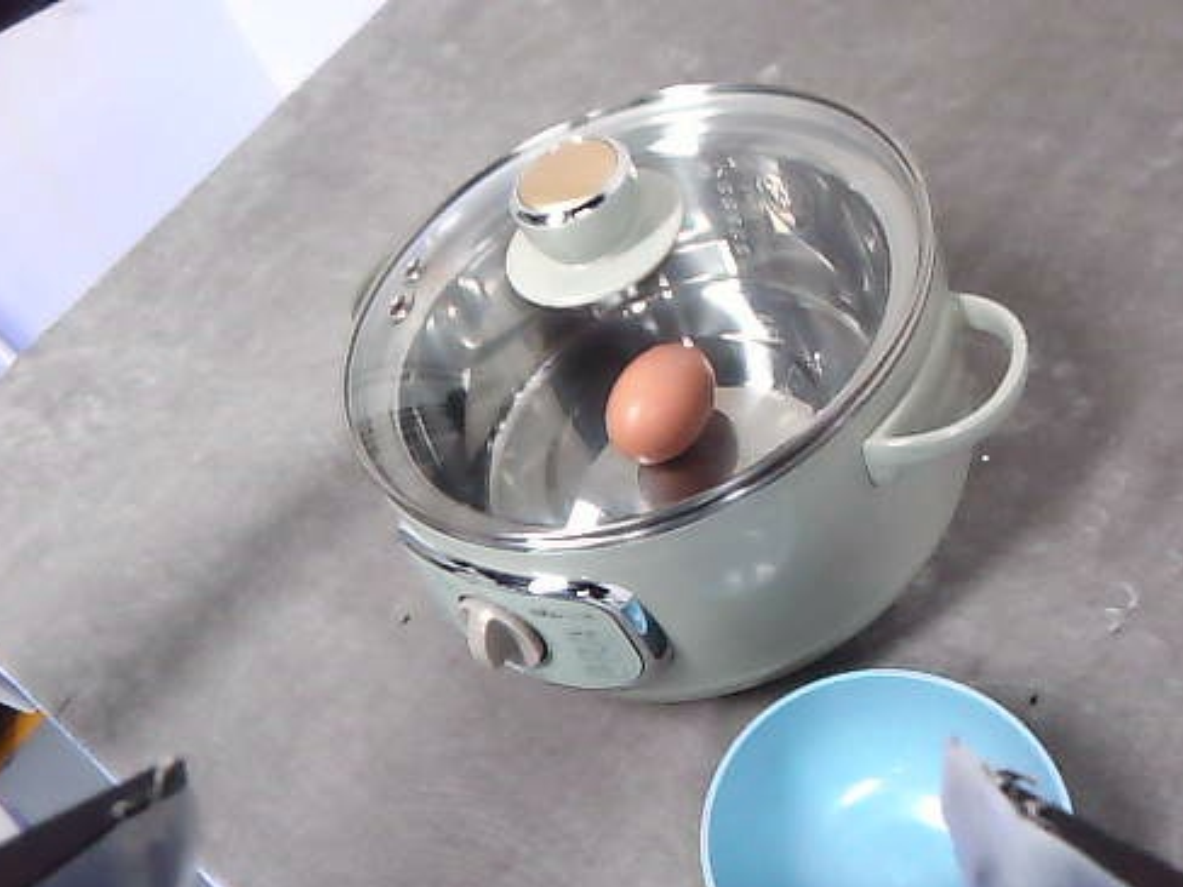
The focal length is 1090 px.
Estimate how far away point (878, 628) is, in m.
0.47
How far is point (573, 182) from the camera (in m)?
0.39
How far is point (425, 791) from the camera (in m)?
0.50
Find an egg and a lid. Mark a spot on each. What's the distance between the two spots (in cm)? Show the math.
Egg: pixel (660, 405), depth ≈ 46.2 cm
Lid: pixel (709, 265), depth ≈ 50.8 cm
Difference in the image plane ≈ 7.7 cm
Depth difference = 50.8 - 46.2 = 4.6 cm
Total distance = √(difference in the image plane² + depth difference²) = √(7.7² + 4.6²) = 9.0 cm
